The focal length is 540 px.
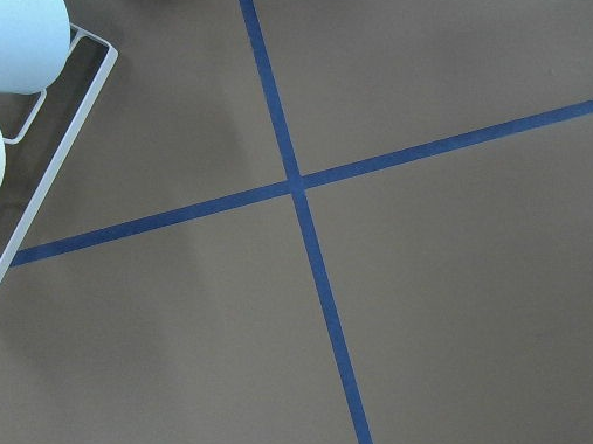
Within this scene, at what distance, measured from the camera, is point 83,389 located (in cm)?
39.5

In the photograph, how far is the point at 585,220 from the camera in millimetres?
394

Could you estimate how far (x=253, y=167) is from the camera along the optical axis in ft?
1.310

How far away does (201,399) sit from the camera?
0.394m

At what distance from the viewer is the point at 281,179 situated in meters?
0.399

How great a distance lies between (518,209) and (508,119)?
0.222 feet

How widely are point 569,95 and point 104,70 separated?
0.342 meters

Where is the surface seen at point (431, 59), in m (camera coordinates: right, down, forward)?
(0.100, -0.122, 0.400)

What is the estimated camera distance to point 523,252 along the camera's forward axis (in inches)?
15.50

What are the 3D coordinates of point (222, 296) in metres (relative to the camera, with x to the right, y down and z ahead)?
(-0.053, 0.054, 0.396)

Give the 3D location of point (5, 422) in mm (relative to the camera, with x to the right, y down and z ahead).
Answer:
(-205, 141, 395)

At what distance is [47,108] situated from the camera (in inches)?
15.76

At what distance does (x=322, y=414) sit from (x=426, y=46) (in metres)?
0.281

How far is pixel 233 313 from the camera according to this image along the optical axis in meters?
0.396

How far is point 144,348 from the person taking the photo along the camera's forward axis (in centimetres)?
39.6

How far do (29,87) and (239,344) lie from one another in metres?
0.213

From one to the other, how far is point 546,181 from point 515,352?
5.06 inches

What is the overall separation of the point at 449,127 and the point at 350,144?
2.96 inches
